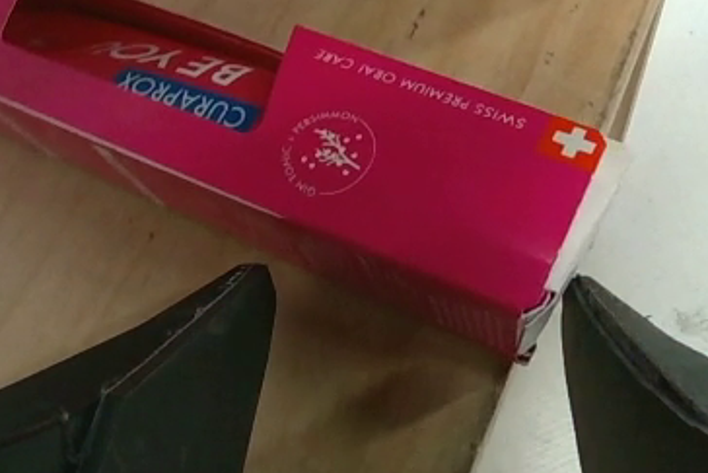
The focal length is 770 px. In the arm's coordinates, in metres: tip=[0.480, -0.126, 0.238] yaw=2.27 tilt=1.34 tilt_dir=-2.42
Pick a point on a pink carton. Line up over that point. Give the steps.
Pink carton: at (432, 193)
Spot straight below the gripper: (413, 291)
Offset right in the image ≈ 0.007 m
Offset up in the image ≈ 0.006 m
Image right, in the arm's axes = (cos(yaw), sin(yaw)) = (cos(2.27), sin(2.27)) = (-0.644, 0.765)
Image up, in the arm's axes = (-sin(yaw), cos(yaw)) = (-0.765, -0.644)
Move = offset right × image right + offset up × image up = 0.007 × (-0.644, 0.765) + 0.006 × (-0.765, -0.644) = (-0.009, 0.001) m
Target = tip + move = (0.480, -0.126) + (-0.009, 0.001) = (0.471, -0.125) m
Length of the move = √((-0.009)² + 0.001²) = 0.009 m
Lined up already (within 0.02 m)? 0.009 < 0.02, so yes
